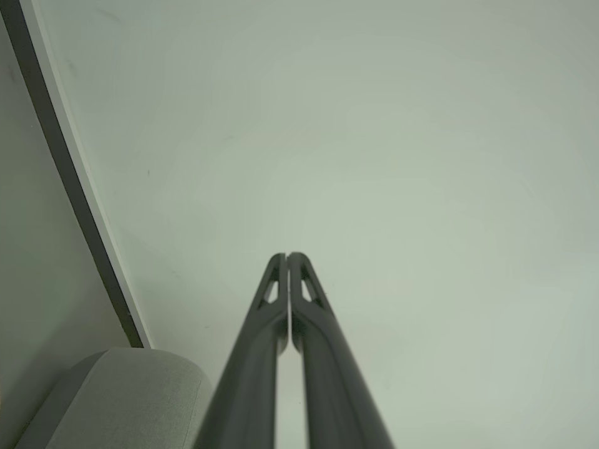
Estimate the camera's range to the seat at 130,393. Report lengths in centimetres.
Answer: Around 54.9 centimetres.
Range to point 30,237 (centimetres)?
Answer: Around 54.8 centimetres.
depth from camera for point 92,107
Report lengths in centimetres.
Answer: Around 56.6 centimetres.
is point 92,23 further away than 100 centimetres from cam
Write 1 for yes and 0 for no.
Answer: 0
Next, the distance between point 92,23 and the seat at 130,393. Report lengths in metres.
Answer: Around 0.674 metres.
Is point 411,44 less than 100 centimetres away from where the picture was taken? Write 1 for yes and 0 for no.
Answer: 1
